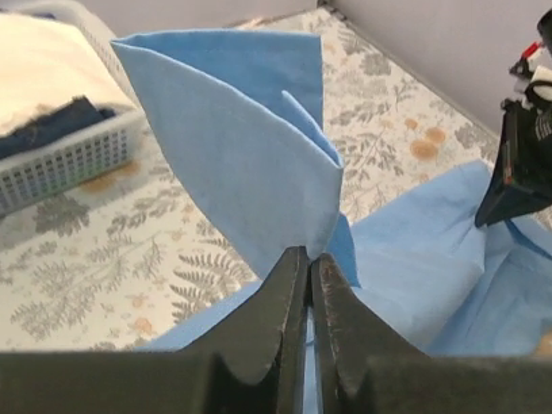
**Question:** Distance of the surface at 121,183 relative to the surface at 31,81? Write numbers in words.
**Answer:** Fourteen centimetres

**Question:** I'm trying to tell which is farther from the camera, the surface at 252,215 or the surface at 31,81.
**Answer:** The surface at 31,81

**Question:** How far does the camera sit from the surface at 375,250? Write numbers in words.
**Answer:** Fifty-nine centimetres

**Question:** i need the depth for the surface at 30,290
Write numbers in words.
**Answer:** Fifty-five centimetres

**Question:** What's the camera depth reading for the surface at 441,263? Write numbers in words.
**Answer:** Fifty-five centimetres

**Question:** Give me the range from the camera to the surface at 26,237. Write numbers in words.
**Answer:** Fifty-nine centimetres

